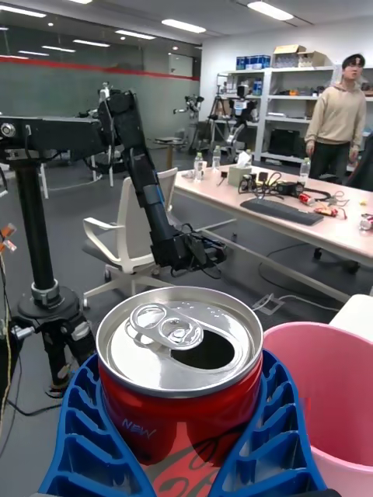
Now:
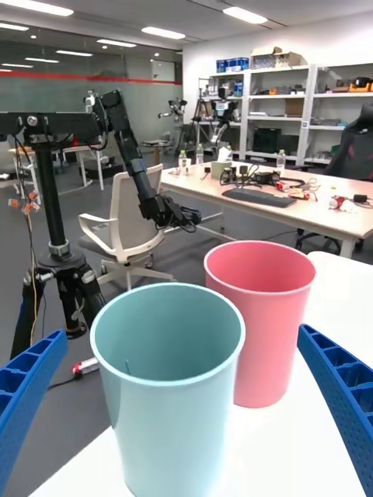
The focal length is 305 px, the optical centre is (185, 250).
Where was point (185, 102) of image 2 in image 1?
[201, 99]
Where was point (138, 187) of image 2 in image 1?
[152, 224]
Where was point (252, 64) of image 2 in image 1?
[273, 62]
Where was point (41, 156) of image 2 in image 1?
[22, 176]
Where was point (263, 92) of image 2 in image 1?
[284, 92]
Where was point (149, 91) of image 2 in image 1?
[165, 85]
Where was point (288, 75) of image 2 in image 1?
[311, 76]
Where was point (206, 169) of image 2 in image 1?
[222, 174]
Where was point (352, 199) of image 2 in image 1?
out of view
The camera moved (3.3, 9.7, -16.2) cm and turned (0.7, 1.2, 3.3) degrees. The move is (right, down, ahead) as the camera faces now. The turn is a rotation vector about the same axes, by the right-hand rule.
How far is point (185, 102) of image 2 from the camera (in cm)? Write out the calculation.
Match in image 1: (201, 99)
Lens distortion: small
Without the rotation = (201, 99) rotated by (-0.7, -1.2, -3.3) degrees = (186, 103)
Parallax in x = 186 − 185 = 1 px, too small to triangulate
Depth ≈ 723.9 cm
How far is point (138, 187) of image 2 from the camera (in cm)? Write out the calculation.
Match in image 1: (152, 224)
Lens distortion: small
Without the rotation = (152, 224) rotated by (-0.7, -1.2, -3.3) degrees = (144, 230)
Parallax in y = 230 − 187 = 43 px
Pixels from centre = 230 − 250 = -20 px
Depth = (focal length × move down − pixels from centre × move ahead) / parallax = (305 × 9.7 − (-20) × (-16.2)) / 43 = (2958.5 − 324) / 43 = 2634.5 / 43 = 61.3 cm
